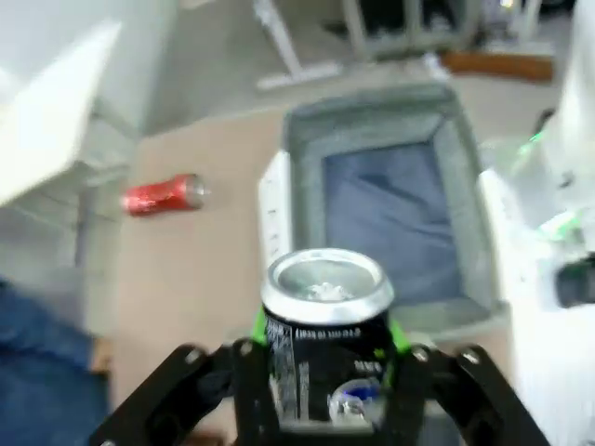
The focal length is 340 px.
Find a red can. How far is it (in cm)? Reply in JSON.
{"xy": [164, 197], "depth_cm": 49.0}
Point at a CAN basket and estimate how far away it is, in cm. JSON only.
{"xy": [372, 119], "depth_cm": 42.3}
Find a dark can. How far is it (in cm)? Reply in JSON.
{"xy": [326, 321], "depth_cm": 11.5}
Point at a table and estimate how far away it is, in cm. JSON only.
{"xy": [201, 269], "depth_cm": 47.8}
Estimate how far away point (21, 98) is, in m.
1.018
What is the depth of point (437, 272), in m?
0.384
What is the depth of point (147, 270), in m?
0.504
